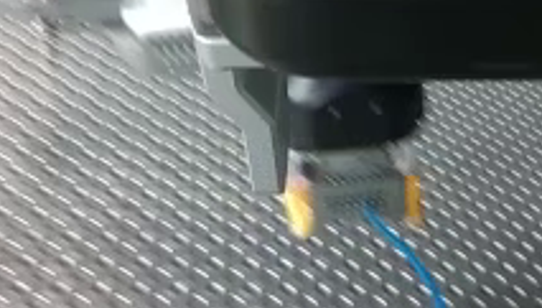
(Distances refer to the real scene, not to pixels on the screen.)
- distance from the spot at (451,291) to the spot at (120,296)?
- approximately 0.19 m
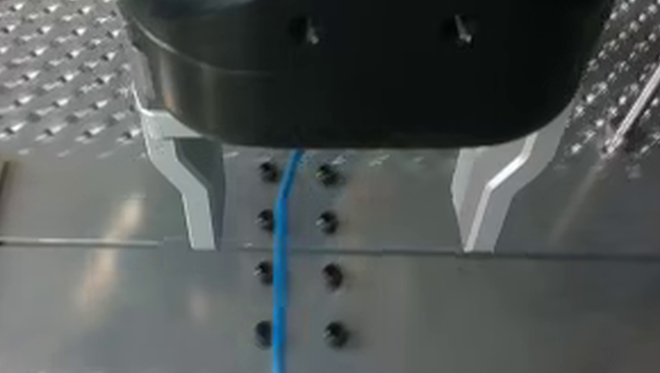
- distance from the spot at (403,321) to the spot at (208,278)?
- approximately 0.09 m
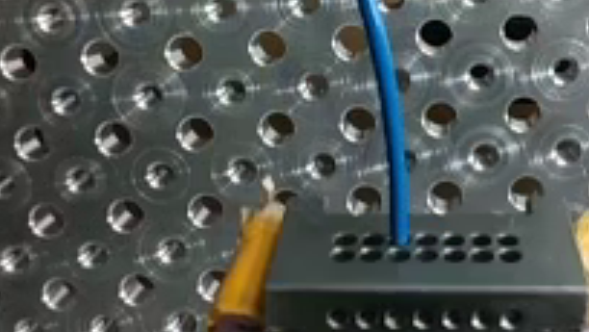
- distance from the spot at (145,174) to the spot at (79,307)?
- approximately 0.04 m
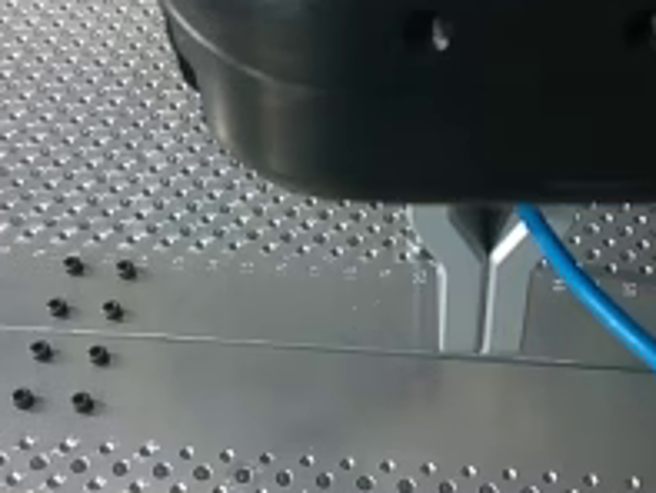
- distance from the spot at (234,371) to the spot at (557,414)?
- approximately 0.17 m
